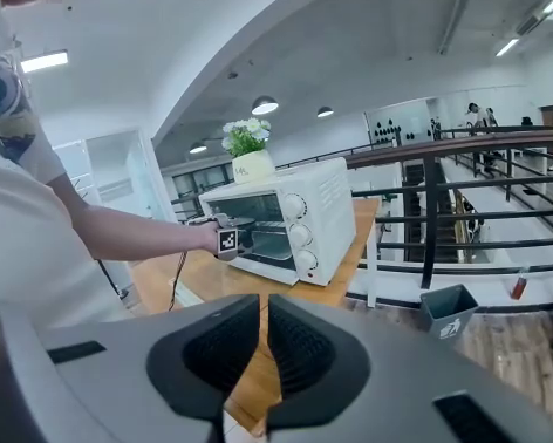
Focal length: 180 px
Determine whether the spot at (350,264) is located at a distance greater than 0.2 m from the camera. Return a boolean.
true

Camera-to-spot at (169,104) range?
Depth: 1.9 m.

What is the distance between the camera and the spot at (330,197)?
That's 0.4 m.

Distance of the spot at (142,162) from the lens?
Roughly 2.6 m.

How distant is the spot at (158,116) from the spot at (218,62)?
roughly 1.6 m

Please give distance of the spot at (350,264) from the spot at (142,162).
Somewhere around 3.5 m.

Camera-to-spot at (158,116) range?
Its depth is about 2.1 m.

